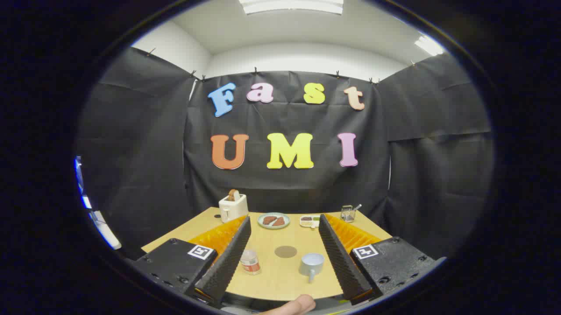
Compare the depth of the pale blue cup and point x=270, y=210. Which is farther?
Answer:
point x=270, y=210
Tell me the distance from the viewpoint to point x=382, y=83. I need it in cm. A rough figure will do.
Answer:
99
I want to know how far point x=368, y=174 is from point x=298, y=208. I need it in cm. A rough figure will do.
Answer:
66
